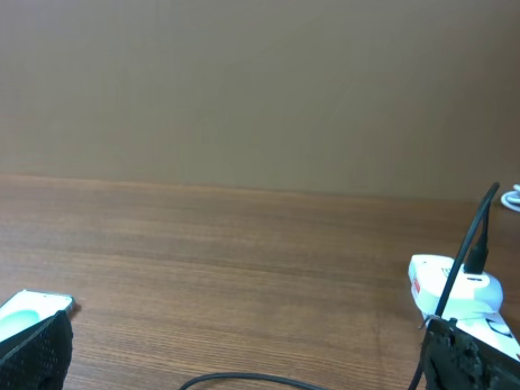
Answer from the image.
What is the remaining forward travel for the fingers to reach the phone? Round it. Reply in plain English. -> Approximately 8 in.
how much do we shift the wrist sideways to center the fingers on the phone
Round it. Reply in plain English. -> Close to 9 in to the left.
